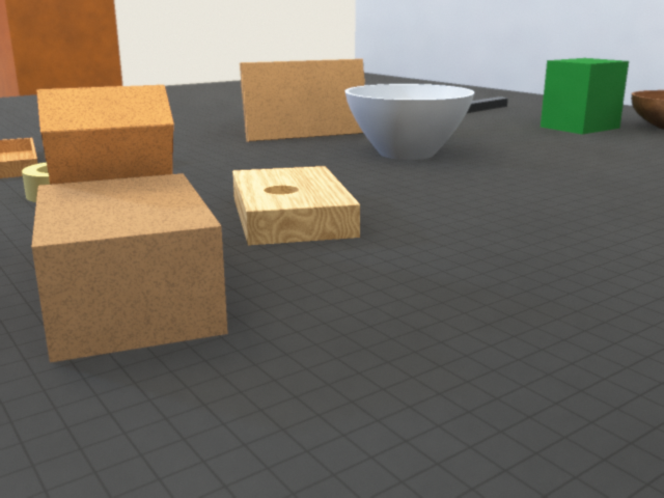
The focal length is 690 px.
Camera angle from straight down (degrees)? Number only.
70
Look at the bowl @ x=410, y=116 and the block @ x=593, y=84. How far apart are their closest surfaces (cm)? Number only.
15.8
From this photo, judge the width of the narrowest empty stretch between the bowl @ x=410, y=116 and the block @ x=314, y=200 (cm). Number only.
10.5
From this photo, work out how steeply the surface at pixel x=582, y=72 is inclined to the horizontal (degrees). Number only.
90
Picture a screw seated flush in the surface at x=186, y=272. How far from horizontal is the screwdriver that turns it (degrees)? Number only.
0
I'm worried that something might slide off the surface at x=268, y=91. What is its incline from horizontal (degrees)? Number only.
78
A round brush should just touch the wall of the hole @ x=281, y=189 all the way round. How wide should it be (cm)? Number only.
2.2
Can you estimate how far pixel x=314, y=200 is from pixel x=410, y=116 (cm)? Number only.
19.3
